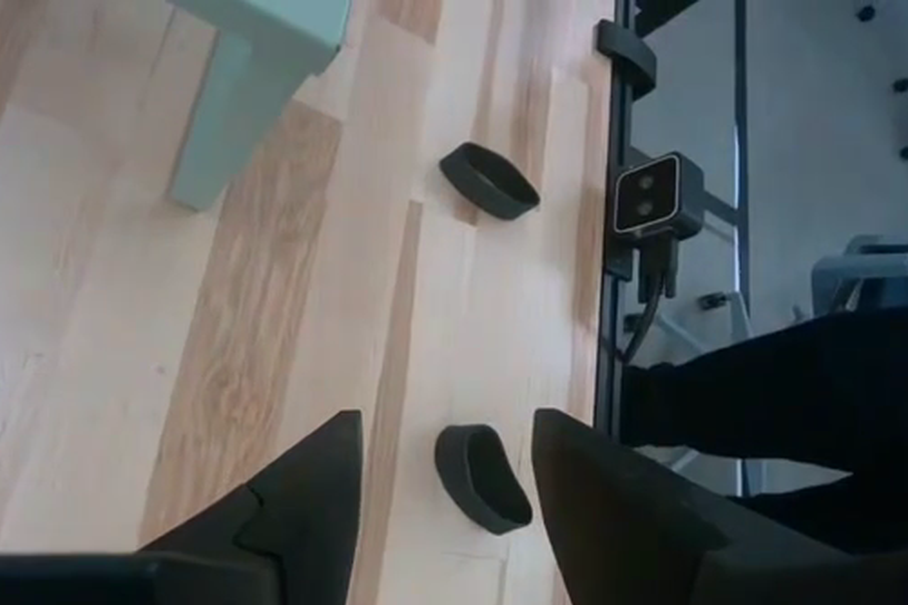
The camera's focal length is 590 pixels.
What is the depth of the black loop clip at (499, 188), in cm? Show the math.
True span ~ 5.2 cm
Endpoints: (454, 153), (526, 210)
Span in pixels = sqrt((526 - 454)**2 + (210 - 153)**2) = 92 px
Depth = focal length * true span / span in pixels = 590 * 5.2 / 92 = 33.3 cm
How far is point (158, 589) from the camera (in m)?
0.035
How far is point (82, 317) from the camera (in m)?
0.224
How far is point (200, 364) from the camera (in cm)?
24.2
